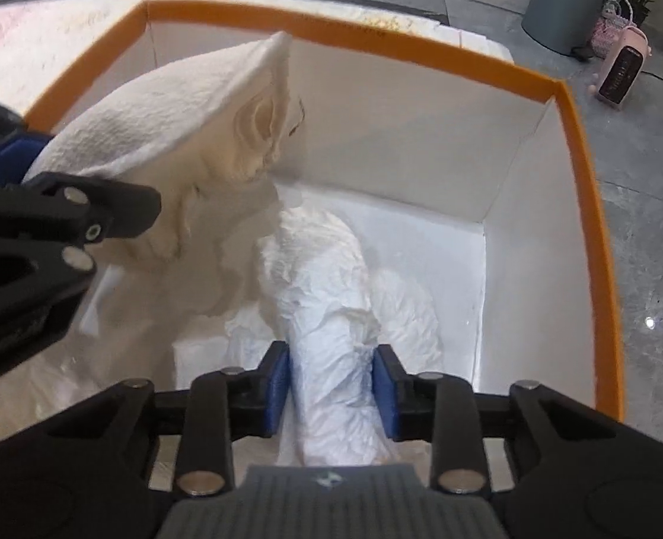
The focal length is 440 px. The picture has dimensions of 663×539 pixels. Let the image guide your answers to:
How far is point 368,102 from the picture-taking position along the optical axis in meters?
0.207

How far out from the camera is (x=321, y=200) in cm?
25.2

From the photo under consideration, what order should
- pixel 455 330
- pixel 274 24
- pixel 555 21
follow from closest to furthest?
1. pixel 274 24
2. pixel 455 330
3. pixel 555 21

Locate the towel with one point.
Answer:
[186,134]

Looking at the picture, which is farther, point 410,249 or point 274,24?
point 410,249

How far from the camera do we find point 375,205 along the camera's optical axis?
10.00 inches

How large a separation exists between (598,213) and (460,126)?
0.313ft

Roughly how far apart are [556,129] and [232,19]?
15.5 cm

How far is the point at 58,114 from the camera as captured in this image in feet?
0.507

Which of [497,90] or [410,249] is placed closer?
[497,90]

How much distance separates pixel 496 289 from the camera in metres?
0.217

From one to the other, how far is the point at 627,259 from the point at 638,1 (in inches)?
46.59

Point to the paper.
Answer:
(334, 324)

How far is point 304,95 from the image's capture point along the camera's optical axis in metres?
0.210

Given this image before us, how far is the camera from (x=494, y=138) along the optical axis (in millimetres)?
206

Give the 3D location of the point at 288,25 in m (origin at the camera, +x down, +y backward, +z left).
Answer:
(-0.110, -0.180, 0.020)

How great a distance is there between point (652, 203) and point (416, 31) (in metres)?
0.898

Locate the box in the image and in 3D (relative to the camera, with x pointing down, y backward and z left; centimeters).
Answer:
(586, 217), at (-1.7, -13.7, -9.0)

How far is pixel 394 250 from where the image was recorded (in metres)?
0.240

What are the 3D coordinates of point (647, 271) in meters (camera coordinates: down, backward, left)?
(0.012, -0.786, -0.682)
